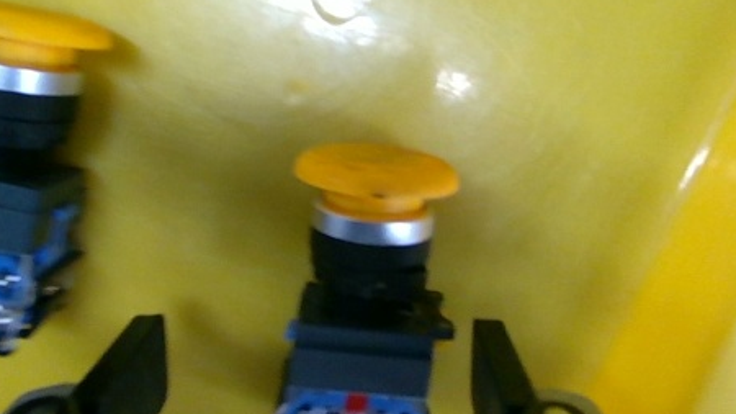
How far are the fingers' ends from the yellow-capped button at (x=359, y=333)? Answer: about 1.0 inches
